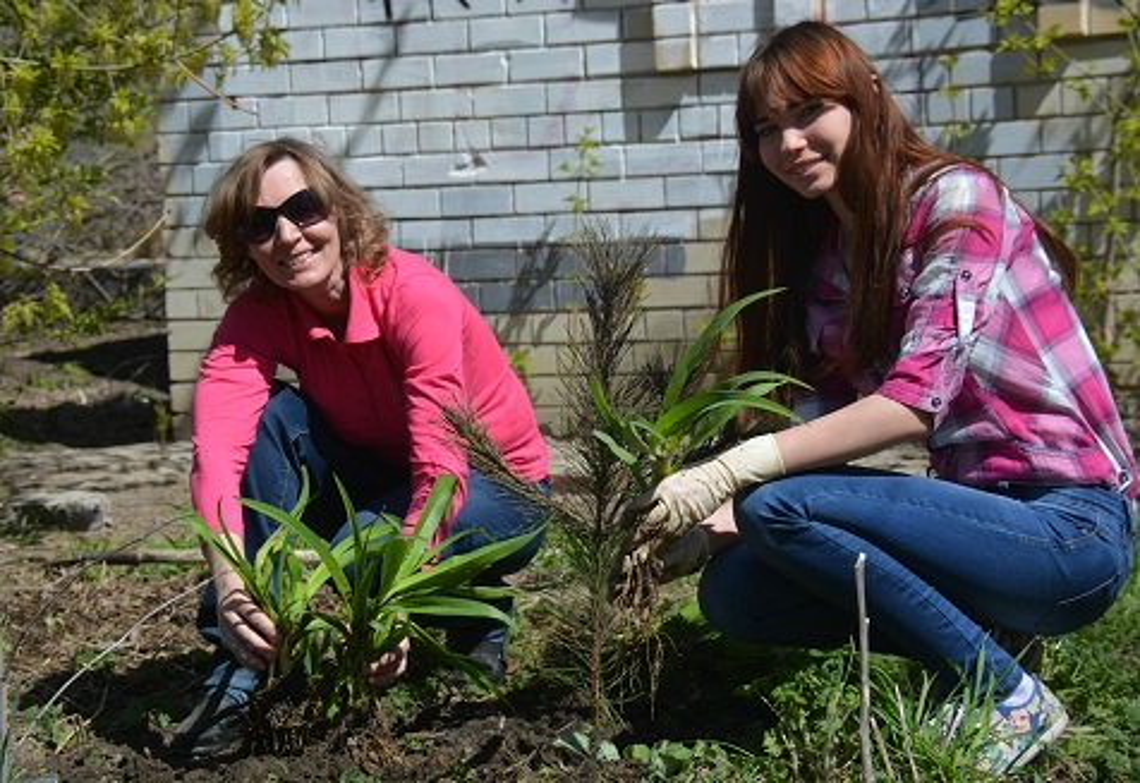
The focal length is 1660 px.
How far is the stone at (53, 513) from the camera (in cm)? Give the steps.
Edges: (10, 510), (109, 510)
True size ≈ 36.6 cm
Apparent size = 109 - 10 = 99 px
Depth = focal length · true size / apparent size = 1660 · 36.6 / 99 = 613.7 cm
